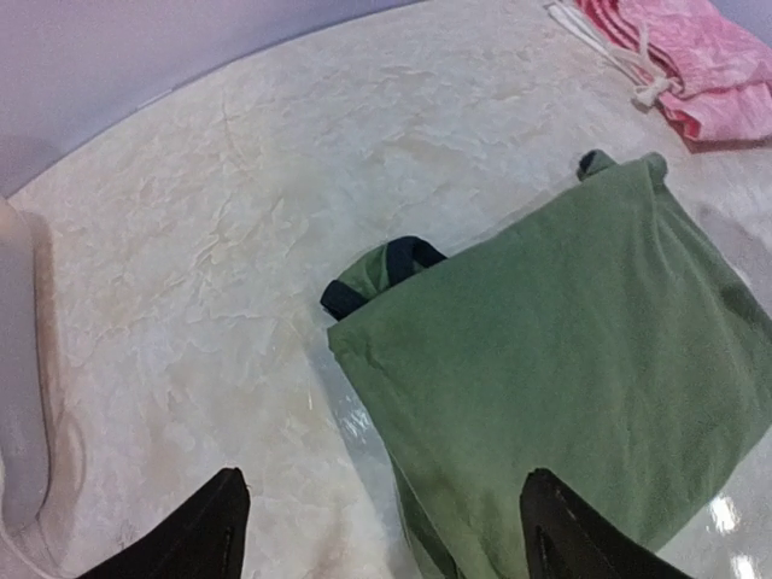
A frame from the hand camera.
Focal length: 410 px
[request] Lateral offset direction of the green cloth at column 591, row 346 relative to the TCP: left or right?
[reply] My answer: right.
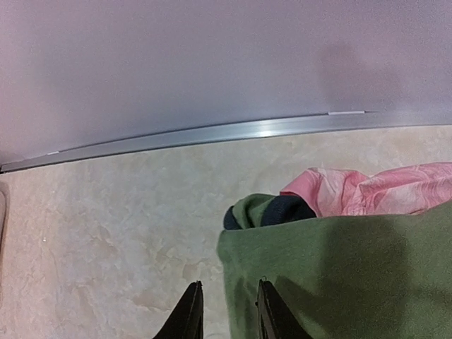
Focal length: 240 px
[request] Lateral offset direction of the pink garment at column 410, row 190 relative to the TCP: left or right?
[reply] My answer: right.
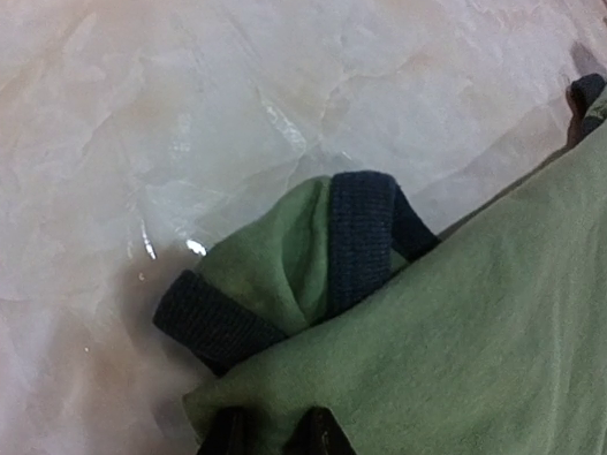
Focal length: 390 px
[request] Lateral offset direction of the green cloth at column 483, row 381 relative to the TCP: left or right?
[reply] My answer: right.
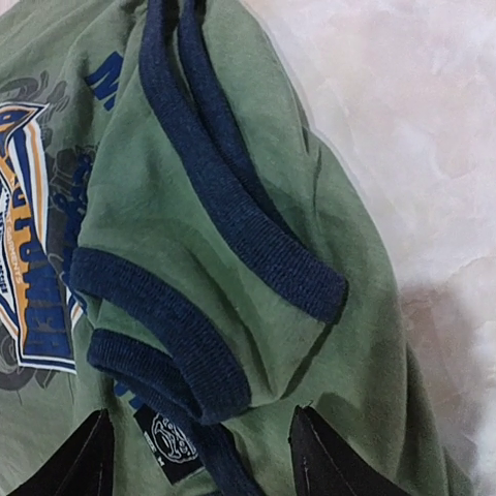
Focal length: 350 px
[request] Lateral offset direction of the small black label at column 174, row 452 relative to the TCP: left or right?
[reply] My answer: left.
